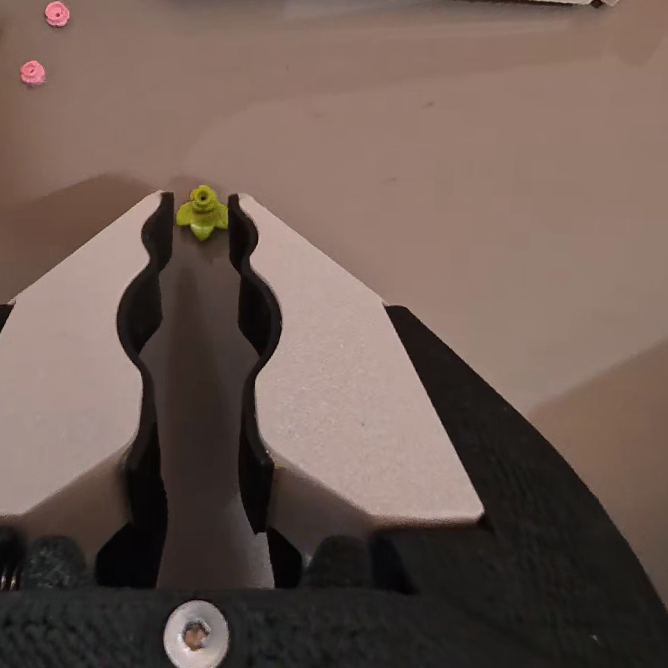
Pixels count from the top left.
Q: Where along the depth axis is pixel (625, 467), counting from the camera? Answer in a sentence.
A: Along the camera's viewing axis, pixel (625, 467) is 17.1 cm out.
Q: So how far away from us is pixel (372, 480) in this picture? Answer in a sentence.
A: Seen from the camera, pixel (372, 480) lies at a depth of 7.4 cm.
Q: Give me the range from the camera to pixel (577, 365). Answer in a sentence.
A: Relative to the camera, pixel (577, 365) sits at a depth of 17.1 cm.
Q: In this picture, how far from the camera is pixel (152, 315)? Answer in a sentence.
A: From the look of it, pixel (152, 315) is 10.4 cm from the camera.
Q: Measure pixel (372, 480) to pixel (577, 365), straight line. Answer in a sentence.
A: Going straight from pixel (372, 480) to pixel (577, 365) covers 11.3 cm.
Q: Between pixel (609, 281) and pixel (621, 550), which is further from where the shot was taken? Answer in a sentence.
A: Between pixel (621, 550) and pixel (609, 281), the greater distance from the camera belongs to pixel (609, 281).
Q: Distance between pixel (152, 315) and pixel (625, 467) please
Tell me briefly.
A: Straight-line distance, pixel (152, 315) to pixel (625, 467): 12.9 cm.
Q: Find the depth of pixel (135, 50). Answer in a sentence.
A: Measured from the camera, pixel (135, 50) is 15.6 cm away.
